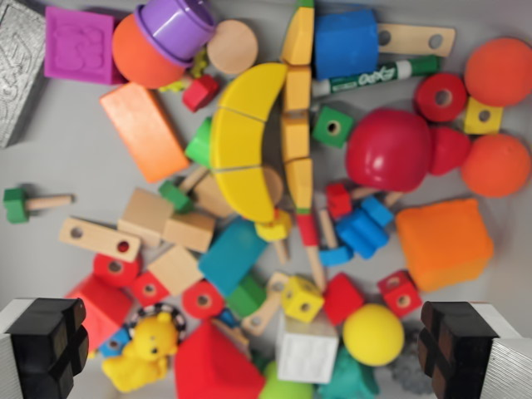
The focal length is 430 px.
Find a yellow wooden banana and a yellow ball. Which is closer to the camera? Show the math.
Yellow wooden banana: pixel (241, 141), depth: about 35.6 cm
Yellow ball: pixel (373, 334), depth: about 41.2 cm
Comparison: 35.6 < 41.2
Answer: yellow wooden banana
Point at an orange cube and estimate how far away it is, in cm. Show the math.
Position in the image: (443, 243)
Edges: (404, 254), (486, 231)
Size in pixels = sqrt((486 - 404)^2 + (254 - 231)^2) = 85 px
True size: about 7.9 cm
Depth = focal length * true size / size in pixels = 430 * 7.9 / 85 = 40.0 cm
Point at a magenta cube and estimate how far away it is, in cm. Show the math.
Position in the image: (79, 43)
Edges: (46, 45), (112, 46)
Size in pixels = sqrt((112 - 46)^2 + (46 - 45)^2) = 66 px
True size: about 5.2 cm
Depth = focal length * true size / size in pixels = 430 * 5.2 / 66 = 33.9 cm
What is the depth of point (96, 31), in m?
0.349
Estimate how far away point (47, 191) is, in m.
0.437
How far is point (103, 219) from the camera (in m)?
0.447
